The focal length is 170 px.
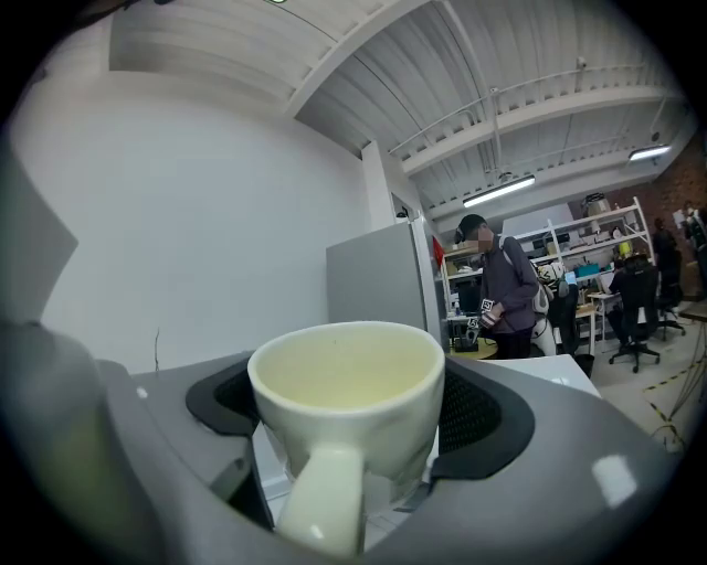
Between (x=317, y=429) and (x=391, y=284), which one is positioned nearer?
(x=317, y=429)

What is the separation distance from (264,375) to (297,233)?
0.959m

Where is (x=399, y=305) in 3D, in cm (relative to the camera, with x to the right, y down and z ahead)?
(18.9, 11.0, 66.6)

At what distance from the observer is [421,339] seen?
0.100 metres

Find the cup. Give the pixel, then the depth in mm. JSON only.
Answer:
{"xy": [348, 392], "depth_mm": 112}

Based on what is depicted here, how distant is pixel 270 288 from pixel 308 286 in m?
0.221

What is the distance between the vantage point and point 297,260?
0.912 meters

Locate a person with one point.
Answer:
(503,288)

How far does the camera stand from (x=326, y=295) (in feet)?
3.287

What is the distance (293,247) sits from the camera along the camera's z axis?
90.5 centimetres

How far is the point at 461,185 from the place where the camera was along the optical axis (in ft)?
7.922

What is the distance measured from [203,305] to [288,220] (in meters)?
0.628

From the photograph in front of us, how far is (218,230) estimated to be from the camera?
63.5cm

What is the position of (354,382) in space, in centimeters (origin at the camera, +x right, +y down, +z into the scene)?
(0.1, 7.8, 11.3)

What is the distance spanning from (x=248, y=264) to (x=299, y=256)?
292 millimetres

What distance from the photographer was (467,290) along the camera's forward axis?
2.345 metres

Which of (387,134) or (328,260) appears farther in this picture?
(387,134)

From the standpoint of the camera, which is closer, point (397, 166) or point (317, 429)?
point (317, 429)

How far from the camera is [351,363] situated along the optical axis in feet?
0.374
